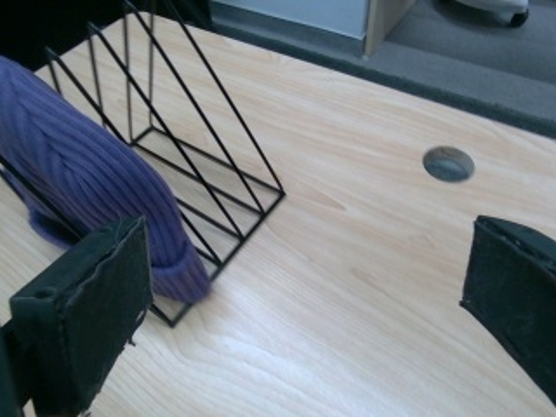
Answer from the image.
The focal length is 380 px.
is the camera less than 2.8 m away from pixel <485, 87>
(Y/N) Y.
is the camera less than 0.8 m away from pixel <419, 174>
(Y/N) Y.
is the camera less than 0.21 m away from pixel <198, 336>
(Y/N) N.
is the camera less than 0.17 m away from pixel <292, 278>
(Y/N) N.
is the camera less than 0.1 m away from pixel <183, 324>
(Y/N) N.
is the camera less than 0.18 m away from pixel <468, 247>
(Y/N) N.
